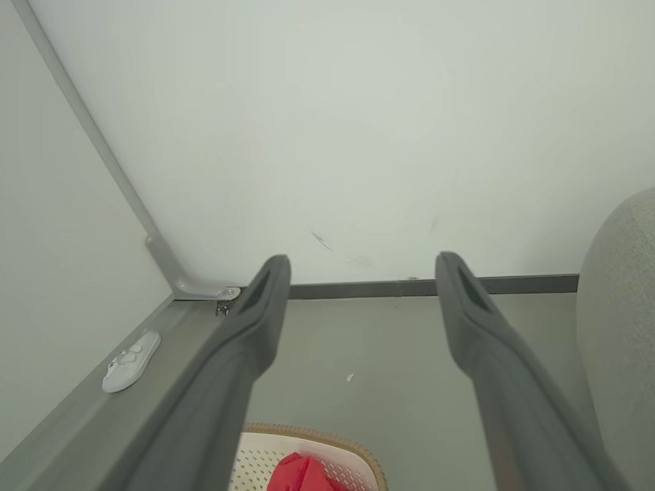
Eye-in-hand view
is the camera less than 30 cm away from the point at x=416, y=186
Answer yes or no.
no

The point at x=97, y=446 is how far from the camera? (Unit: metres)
about 0.72 m

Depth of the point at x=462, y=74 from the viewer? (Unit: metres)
about 0.54 m

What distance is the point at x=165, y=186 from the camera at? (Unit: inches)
about 34 in

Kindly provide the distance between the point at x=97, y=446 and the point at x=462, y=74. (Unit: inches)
about 37 in

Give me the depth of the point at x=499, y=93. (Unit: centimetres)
about 54 cm

